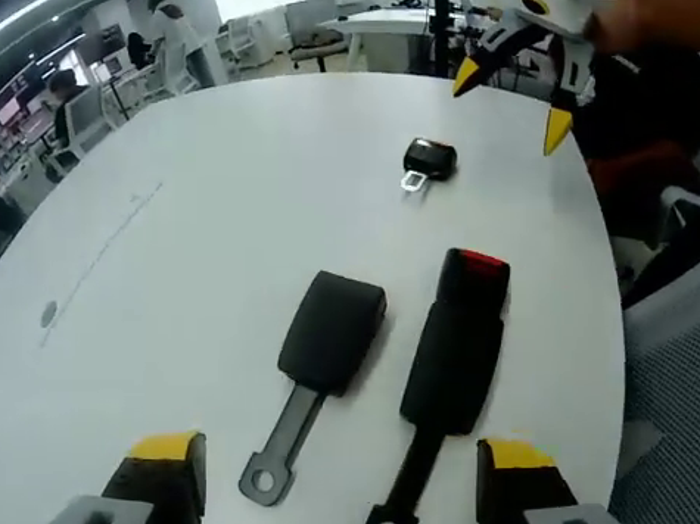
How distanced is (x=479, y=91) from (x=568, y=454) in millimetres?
575

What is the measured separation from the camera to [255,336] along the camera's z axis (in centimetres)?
20.8

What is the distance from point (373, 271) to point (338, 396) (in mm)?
100

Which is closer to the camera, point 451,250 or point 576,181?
point 451,250

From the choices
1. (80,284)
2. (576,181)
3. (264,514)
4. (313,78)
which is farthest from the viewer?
(313,78)

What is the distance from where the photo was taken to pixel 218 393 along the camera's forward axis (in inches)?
7.05

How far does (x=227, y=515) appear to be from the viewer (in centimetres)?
12.6

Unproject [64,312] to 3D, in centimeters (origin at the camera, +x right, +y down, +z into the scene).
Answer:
(-30.3, 4.6, 22.6)

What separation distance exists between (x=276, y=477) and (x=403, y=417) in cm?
8.1

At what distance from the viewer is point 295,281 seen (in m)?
0.237

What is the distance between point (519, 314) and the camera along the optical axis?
205 millimetres

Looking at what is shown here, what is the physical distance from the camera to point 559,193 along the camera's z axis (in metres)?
0.292

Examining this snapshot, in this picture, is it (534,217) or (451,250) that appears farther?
(534,217)

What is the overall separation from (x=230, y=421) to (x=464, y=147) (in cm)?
37.3

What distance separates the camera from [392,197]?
293mm

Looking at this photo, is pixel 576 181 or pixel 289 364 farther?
pixel 576 181

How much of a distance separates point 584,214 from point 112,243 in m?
0.535

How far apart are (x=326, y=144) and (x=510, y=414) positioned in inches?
13.47

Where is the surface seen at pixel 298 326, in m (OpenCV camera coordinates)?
(-0.032, 0.039, 0.188)

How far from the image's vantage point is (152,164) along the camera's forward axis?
410mm

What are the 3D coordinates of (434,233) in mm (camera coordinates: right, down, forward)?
(72, -25, 260)

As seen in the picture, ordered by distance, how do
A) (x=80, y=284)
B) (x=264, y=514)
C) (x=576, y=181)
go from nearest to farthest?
1. (x=264, y=514)
2. (x=80, y=284)
3. (x=576, y=181)

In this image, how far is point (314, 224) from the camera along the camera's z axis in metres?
0.277
